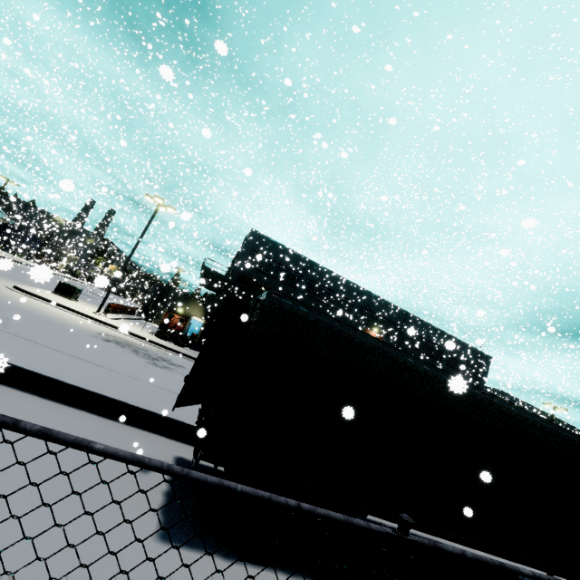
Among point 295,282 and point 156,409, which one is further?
point 295,282

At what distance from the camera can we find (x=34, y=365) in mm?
7090

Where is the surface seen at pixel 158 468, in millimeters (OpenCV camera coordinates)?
(-523, 710, 1150)

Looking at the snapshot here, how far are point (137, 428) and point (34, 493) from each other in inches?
131

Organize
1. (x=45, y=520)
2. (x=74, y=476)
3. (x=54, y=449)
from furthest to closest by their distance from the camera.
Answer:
1. (x=54, y=449)
2. (x=74, y=476)
3. (x=45, y=520)

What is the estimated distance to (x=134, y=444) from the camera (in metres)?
4.36

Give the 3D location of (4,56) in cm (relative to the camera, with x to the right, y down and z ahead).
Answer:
(-607, -497, 618)

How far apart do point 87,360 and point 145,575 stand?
749 cm

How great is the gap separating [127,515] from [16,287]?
20758mm

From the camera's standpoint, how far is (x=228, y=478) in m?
6.32

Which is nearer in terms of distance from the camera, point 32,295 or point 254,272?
point 32,295

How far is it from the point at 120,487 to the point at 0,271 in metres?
29.8

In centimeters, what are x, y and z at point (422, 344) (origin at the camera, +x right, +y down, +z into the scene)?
(1888, 780, 4125)

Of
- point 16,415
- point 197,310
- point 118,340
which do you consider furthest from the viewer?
point 197,310

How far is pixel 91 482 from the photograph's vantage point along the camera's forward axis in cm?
467

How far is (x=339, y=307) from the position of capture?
124ft

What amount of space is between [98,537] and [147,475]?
5.92 ft

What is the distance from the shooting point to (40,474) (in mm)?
4379

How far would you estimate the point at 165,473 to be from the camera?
1.16m

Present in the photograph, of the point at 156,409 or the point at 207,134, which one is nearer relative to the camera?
the point at 207,134

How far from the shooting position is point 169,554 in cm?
394

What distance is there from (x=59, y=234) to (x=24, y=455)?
88604mm

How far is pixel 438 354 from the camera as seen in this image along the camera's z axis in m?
41.9
